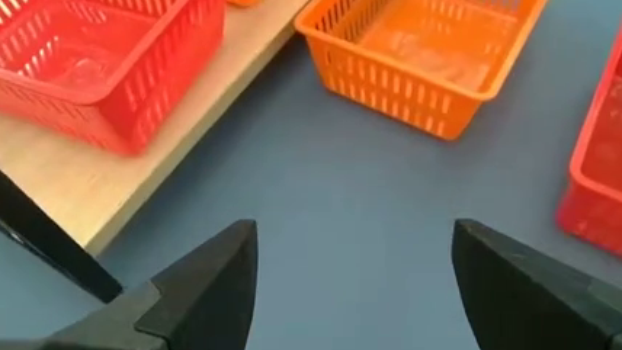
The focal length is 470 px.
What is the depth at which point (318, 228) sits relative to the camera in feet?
0.815

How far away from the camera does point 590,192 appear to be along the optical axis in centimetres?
19.4

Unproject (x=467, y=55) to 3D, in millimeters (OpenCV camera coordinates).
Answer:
(103, -79, 308)

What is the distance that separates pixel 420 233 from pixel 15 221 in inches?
7.06

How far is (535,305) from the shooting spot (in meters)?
0.073

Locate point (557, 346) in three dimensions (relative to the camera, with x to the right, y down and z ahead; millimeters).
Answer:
(36, 25, 68)

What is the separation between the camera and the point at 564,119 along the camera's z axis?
28.0 centimetres

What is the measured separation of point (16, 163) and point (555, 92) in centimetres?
30.7

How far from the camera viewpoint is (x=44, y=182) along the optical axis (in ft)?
0.717

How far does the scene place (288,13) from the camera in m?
0.280

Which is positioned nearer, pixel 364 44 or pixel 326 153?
pixel 326 153

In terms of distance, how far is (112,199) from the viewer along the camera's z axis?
21.2cm

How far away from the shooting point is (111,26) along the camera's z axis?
289mm

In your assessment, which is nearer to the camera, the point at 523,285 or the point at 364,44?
the point at 523,285

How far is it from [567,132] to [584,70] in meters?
0.058

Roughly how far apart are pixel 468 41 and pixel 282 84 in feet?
0.426

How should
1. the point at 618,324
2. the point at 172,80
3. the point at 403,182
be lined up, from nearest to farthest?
the point at 618,324, the point at 172,80, the point at 403,182

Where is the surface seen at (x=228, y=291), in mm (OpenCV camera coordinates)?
(-14, 20, 82)

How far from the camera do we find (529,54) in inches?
12.28

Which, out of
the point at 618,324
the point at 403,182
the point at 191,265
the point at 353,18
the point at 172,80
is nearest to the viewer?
the point at 618,324

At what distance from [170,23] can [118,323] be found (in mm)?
167

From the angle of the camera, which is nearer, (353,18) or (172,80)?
(172,80)

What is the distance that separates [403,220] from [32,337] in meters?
0.190
